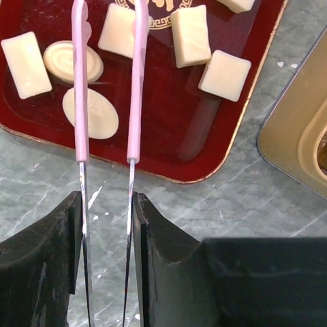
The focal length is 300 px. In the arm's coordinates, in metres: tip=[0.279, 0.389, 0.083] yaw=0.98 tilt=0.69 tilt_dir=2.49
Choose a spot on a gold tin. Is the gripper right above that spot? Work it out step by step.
Gold tin: at (302, 123)
Going straight down, the gripper lands at: (107, 170)
Offset right in the image: about 0.121 m
Offset up in the image: about 0.037 m
Image right, in the arm's axes = (cos(yaw), sin(yaw)) = (cos(0.98), sin(0.98)) = (0.557, 0.830)
Image up, in the arm's axes = (-sin(yaw), cos(yaw)) = (-0.830, 0.557)
Move = offset right * image right + offset up * image up = 0.121 * (0.557, 0.830) + 0.037 * (-0.830, 0.557) = (0.037, 0.121) m
Goal = tip + move = (0.279, 0.389) + (0.037, 0.121) = (0.316, 0.510) m
Distance to move = sqrt(0.037^2 + 0.121^2) = 0.127 m
Lined up (within 0.02 m)? 0.127 >= 0.02, so no
